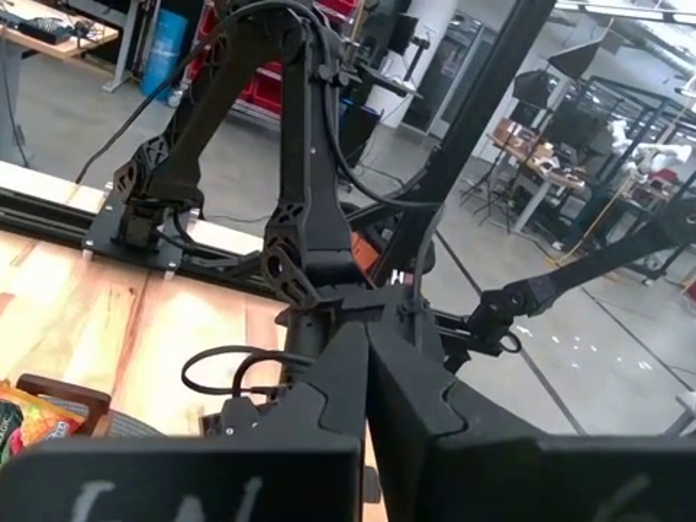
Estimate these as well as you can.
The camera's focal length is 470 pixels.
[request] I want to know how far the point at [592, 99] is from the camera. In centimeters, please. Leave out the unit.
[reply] 453.7
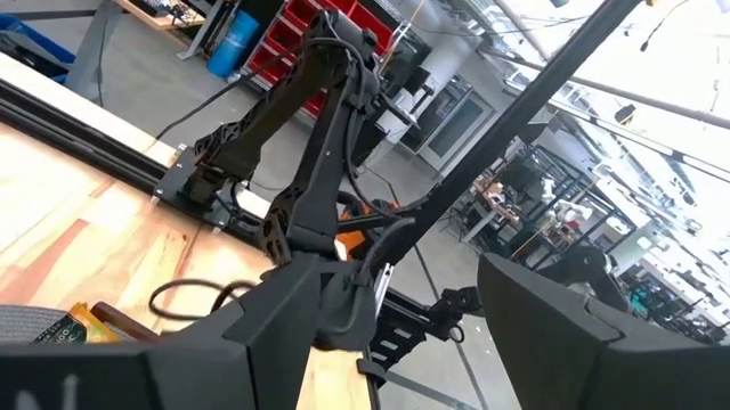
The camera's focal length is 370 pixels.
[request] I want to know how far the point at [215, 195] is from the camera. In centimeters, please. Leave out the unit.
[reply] 63.3
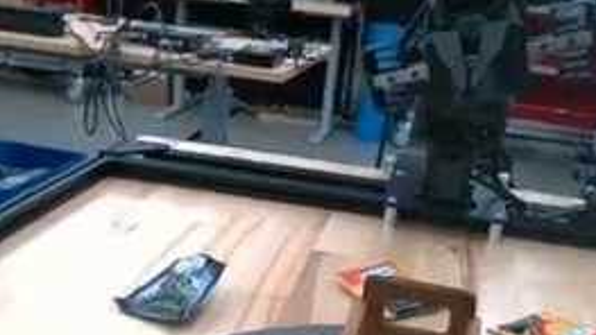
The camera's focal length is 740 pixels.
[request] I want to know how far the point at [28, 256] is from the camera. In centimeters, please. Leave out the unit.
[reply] 58.7
